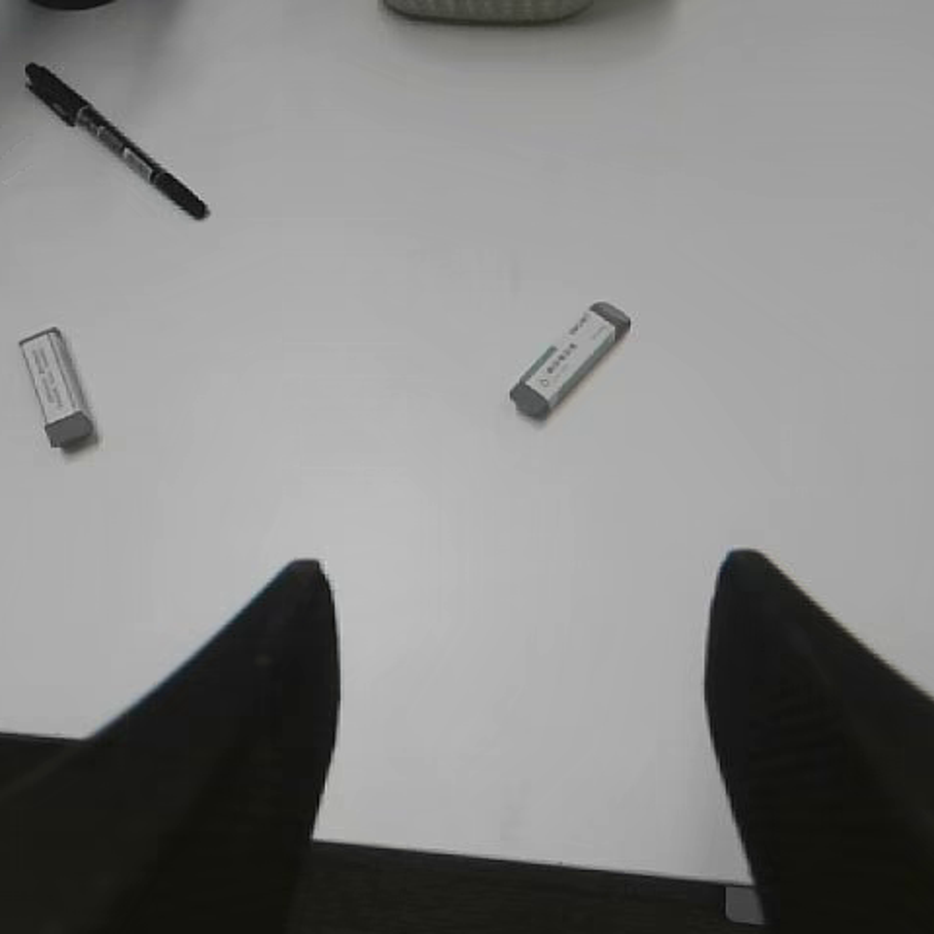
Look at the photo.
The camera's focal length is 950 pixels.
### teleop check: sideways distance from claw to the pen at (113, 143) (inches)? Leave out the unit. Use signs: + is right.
-7.4

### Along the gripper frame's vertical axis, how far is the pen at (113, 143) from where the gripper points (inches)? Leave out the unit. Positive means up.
0.3

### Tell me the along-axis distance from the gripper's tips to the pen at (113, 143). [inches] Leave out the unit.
14.9

